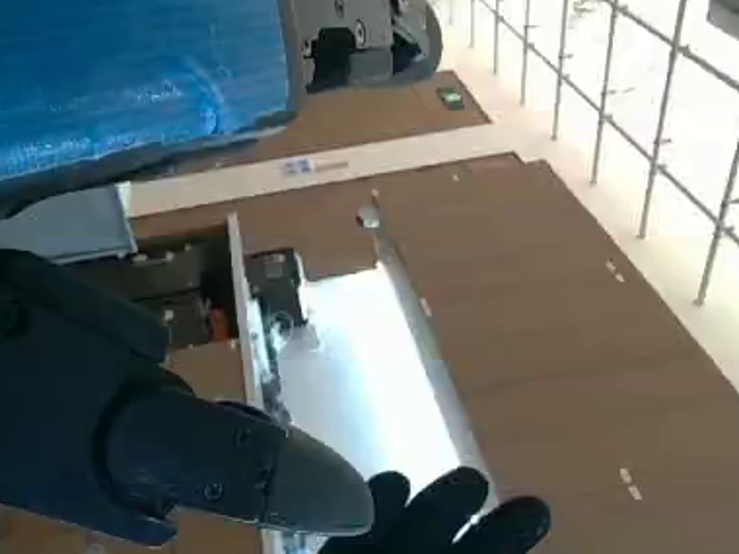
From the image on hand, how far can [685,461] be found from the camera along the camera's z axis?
230.6cm

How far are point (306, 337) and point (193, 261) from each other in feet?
1.899

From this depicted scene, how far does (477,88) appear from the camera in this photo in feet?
15.262

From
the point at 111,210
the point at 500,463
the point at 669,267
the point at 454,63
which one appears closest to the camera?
the point at 111,210

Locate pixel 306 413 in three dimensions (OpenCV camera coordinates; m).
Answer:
(-0.233, 0.497, 2.761)

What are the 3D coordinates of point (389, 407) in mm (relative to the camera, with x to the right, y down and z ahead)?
(70, 473, 2767)

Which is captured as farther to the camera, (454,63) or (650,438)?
(454,63)

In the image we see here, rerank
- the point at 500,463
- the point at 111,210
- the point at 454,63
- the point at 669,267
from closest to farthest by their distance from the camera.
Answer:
the point at 111,210
the point at 500,463
the point at 669,267
the point at 454,63

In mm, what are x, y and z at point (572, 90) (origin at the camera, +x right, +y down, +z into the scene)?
(1075, -993, 4180)

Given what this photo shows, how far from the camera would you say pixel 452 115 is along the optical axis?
432.1 centimetres

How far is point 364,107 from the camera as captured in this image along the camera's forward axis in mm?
4446

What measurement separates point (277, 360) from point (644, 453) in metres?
1.360

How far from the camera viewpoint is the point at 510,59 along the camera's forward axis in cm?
475.7

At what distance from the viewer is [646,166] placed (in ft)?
12.100

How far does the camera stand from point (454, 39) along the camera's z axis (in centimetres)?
520.6

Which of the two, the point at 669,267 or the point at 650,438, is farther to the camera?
the point at 669,267

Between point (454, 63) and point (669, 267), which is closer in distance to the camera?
point (669, 267)

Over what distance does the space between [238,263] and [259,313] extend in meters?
0.232

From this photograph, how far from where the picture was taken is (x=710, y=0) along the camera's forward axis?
3.080 metres

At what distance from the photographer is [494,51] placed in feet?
15.971

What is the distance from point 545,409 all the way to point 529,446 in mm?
166

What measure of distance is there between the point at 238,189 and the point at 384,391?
145.3 centimetres

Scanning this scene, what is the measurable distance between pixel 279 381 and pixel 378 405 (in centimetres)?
39.2
